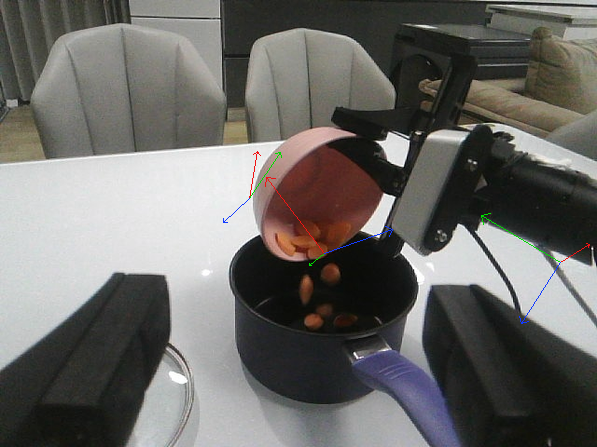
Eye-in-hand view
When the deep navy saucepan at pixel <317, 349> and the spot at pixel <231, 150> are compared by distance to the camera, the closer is the deep navy saucepan at pixel <317, 349>.
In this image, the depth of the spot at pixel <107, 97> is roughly 1.206 metres.
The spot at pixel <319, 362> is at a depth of 0.359 metres.
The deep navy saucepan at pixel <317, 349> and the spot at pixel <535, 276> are 0.343 metres apart.
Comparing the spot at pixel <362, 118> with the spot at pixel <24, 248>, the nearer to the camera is the spot at pixel <362, 118>.
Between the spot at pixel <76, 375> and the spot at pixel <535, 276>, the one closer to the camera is the spot at pixel <76, 375>.
